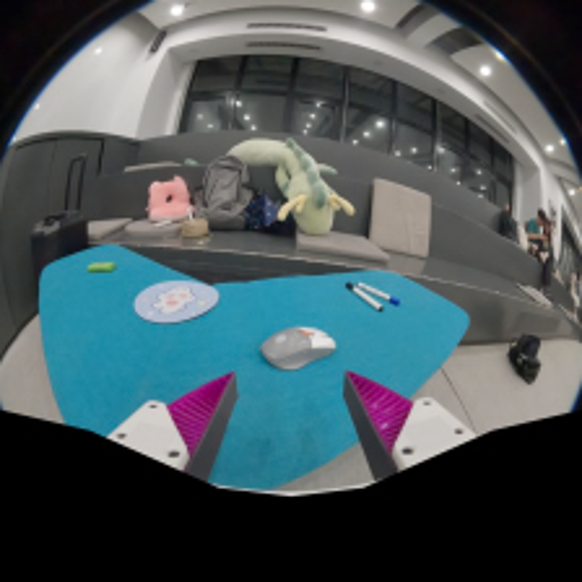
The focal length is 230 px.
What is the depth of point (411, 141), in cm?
240.1
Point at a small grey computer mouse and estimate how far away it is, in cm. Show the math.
Location: (294, 349)
Edges: (289, 327), (305, 363)
Apparent span = √((305 - 289)² + (363 - 327)²) = 39 px
Actual span ≈ 6.0 cm
Depth = focal length · actual span / apparent span = 230 · 6.0 / 39 = 35.4 cm
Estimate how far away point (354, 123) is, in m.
2.33
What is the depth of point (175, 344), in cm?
33.1
